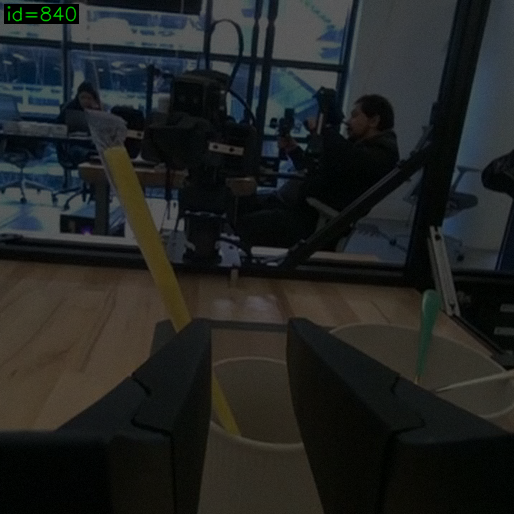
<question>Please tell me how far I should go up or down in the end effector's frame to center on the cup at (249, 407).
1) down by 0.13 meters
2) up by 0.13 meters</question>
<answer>1</answer>
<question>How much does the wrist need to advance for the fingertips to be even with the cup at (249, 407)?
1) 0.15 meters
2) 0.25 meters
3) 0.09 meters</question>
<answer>1</answer>
